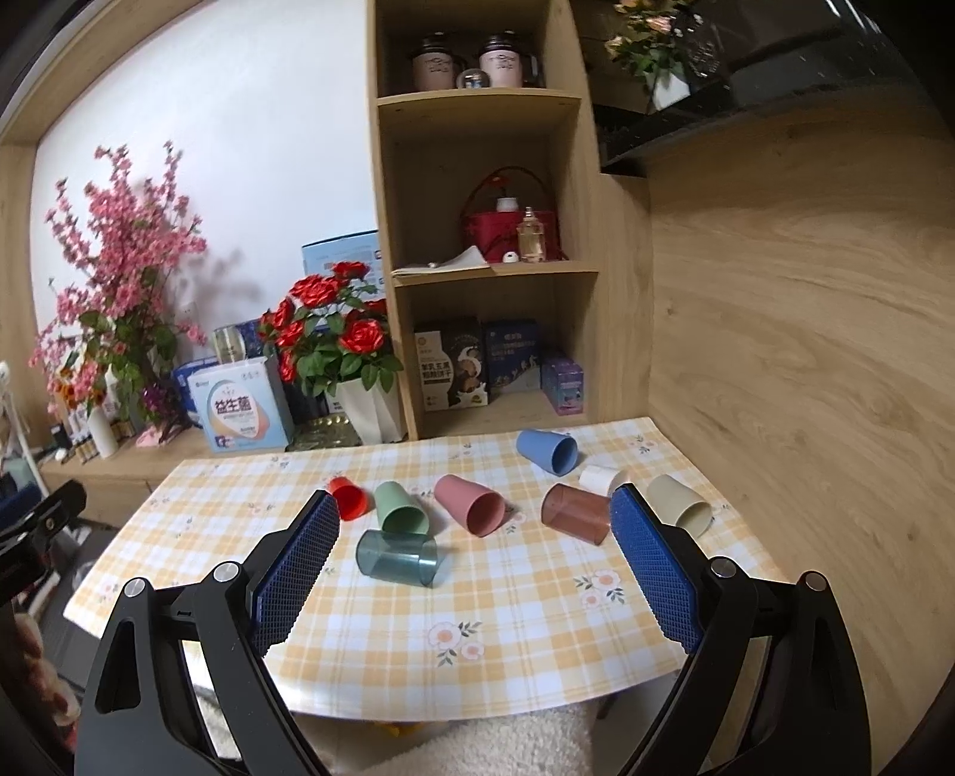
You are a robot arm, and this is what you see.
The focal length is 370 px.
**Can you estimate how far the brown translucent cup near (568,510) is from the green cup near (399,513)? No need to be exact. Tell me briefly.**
Approximately 249 mm.

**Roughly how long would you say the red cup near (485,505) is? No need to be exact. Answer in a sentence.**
That's around 118 mm.

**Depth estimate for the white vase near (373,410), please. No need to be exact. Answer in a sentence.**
The depth is 786 mm.

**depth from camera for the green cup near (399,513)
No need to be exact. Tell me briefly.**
Around 535 mm.

